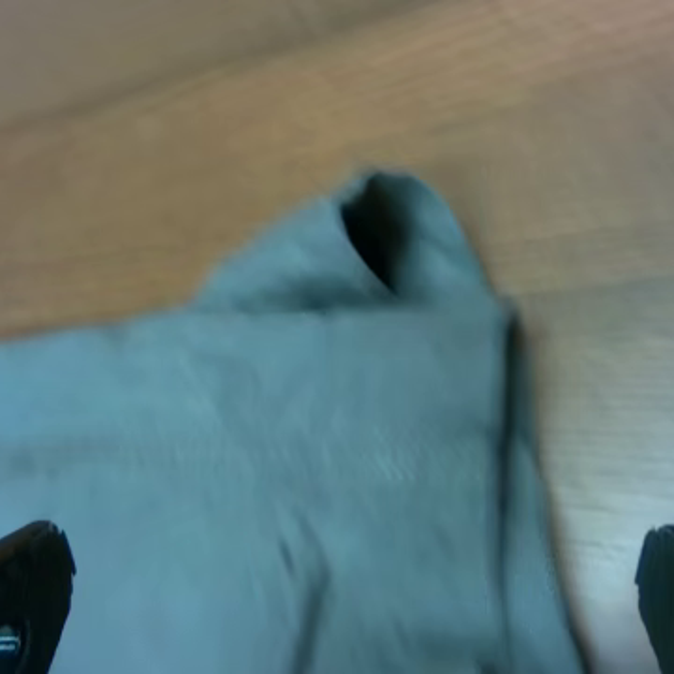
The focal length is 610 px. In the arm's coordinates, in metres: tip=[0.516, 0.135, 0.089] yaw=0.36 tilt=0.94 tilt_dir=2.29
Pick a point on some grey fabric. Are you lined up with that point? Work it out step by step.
Grey fabric: pixel (266, 439)
Going straight down, the gripper lands at: (500, 582)
Gap right in the image ≈ -0.083 m
Gap up in the image ≈ 0.050 m
Image right, in the arm's axes = (cos(yaw), sin(yaw)) = (cos(0.36), sin(0.36)) = (0.936, 0.352)
Image up, in the arm's axes = (-sin(yaw), cos(yaw)) = (-0.352, 0.936)
Move = gap right × image right + gap up × image up = -0.083 × (0.936, 0.352) + 0.050 × (-0.352, 0.936) = (-0.095, 0.018) m
Target = tip + move = (0.516, 0.135) + (-0.095, 0.018) = (0.421, 0.153) m
Length of the move = √((-0.095)² + 0.018²) = 0.097 m
Lined up (within 0.02 m)? 0.097 ≥ 0.02, so no
